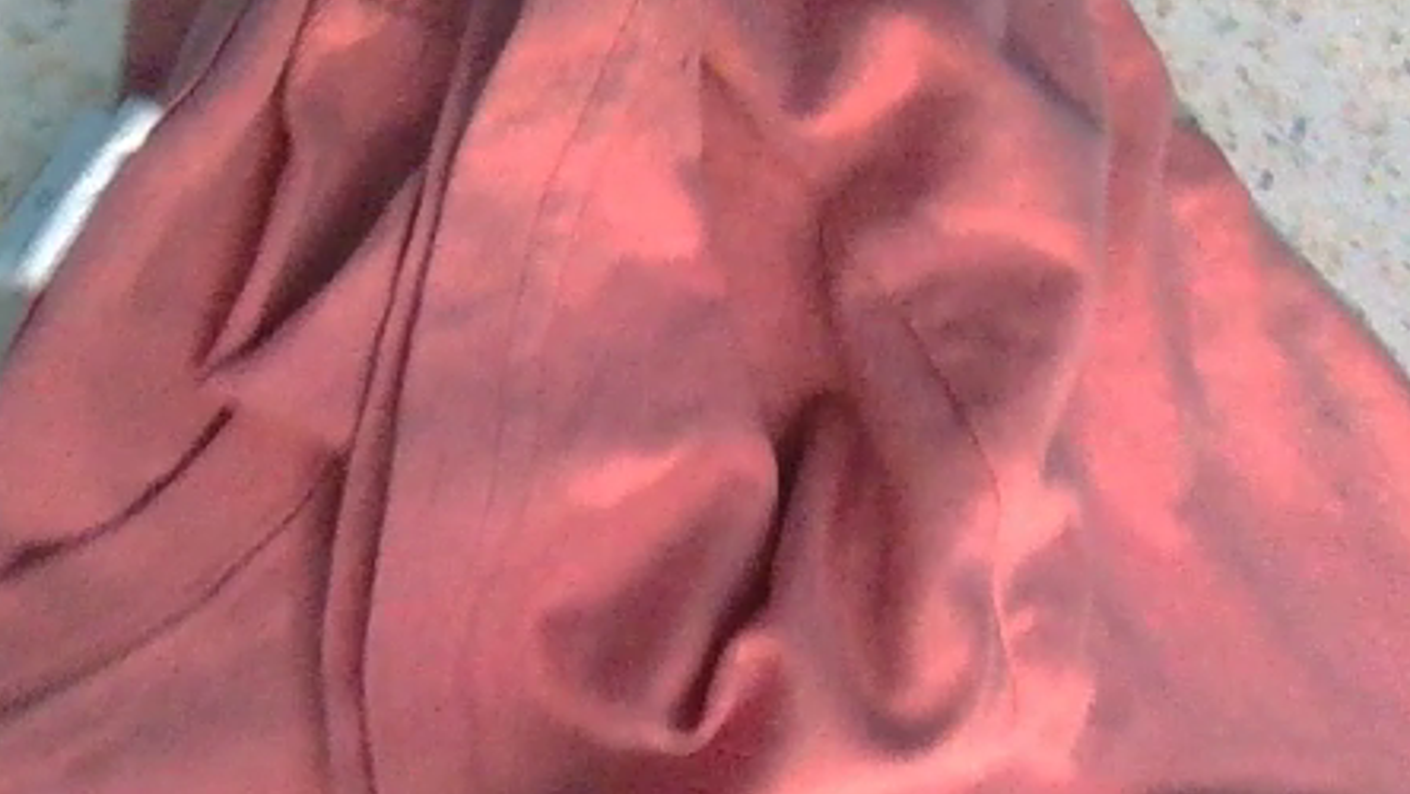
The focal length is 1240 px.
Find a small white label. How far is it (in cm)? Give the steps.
Position in the image: (71, 195)
Edge pixels: (1, 288), (136, 96)
Size in the image = sqrt((136 - 1)^2 + (288 - 96)^2) = 235 px
Real size: about 2.9 cm
Distance from the camera = focal length * real size / size in the image = 1240 * 2.9 / 235 = 15.3 cm
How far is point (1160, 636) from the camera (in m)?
0.249
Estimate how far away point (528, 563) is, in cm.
19.7
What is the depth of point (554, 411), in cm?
18.3
